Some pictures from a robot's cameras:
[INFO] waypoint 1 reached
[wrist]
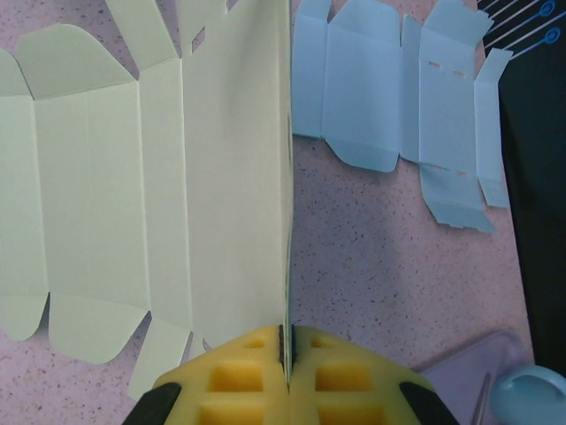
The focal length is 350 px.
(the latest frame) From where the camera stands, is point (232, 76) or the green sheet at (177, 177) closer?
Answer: Point (232, 76) is the nearer one.
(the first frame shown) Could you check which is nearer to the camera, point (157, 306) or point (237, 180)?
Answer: Point (237, 180), by the look of it.
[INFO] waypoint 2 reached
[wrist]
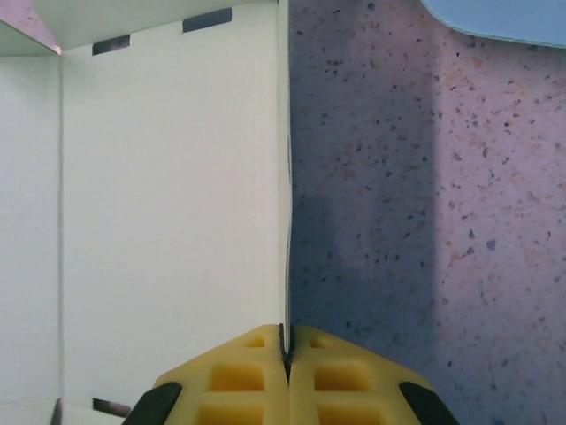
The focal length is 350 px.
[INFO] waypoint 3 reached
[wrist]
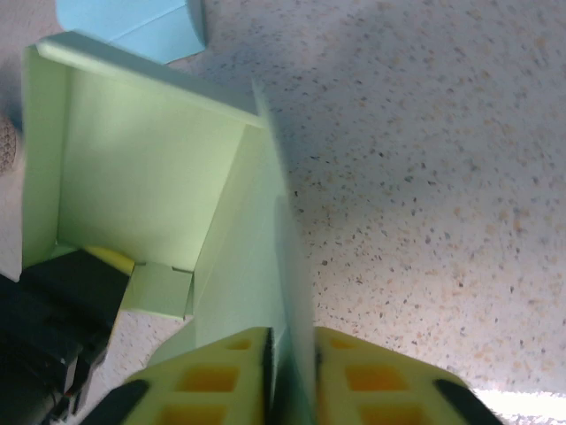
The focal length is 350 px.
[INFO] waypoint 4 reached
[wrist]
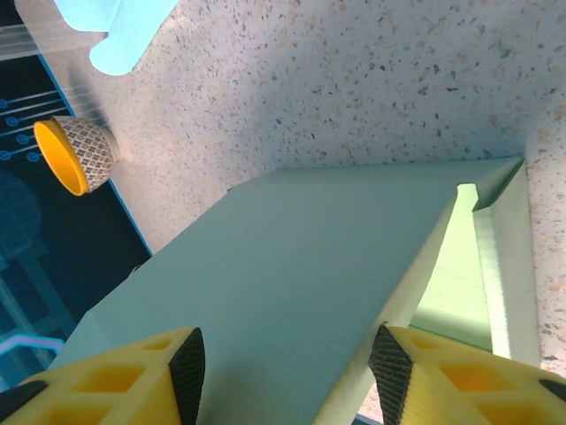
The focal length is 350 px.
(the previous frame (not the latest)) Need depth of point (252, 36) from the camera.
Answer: Roughly 247 millimetres from the viewpoint.
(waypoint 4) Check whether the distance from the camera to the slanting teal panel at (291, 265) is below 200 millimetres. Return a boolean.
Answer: true
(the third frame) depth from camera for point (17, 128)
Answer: That's 459 millimetres.
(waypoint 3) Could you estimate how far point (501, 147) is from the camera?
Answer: It's roughly 166 millimetres from the lens.
